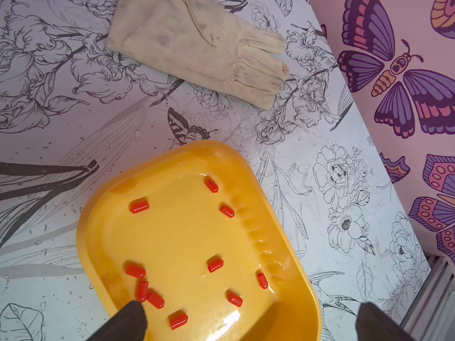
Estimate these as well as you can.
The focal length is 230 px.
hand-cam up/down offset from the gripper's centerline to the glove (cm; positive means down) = -10.6
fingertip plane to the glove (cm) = 30.8
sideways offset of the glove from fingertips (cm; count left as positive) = 7.4
